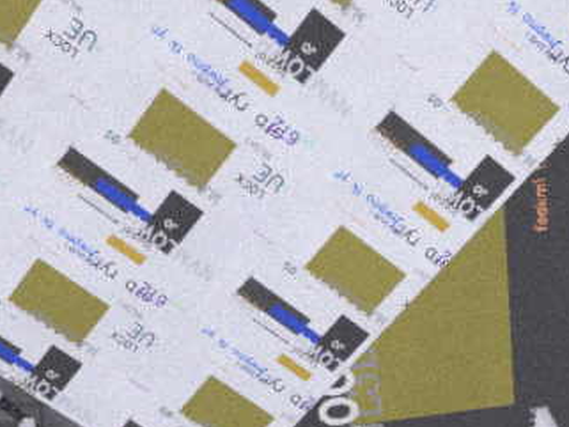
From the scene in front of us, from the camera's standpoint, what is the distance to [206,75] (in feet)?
0.737

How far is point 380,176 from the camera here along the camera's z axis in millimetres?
235

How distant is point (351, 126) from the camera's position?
230 millimetres

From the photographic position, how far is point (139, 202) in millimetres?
237

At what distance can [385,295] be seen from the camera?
24.8 centimetres

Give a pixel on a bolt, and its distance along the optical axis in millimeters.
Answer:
[13,411], 257 millimeters
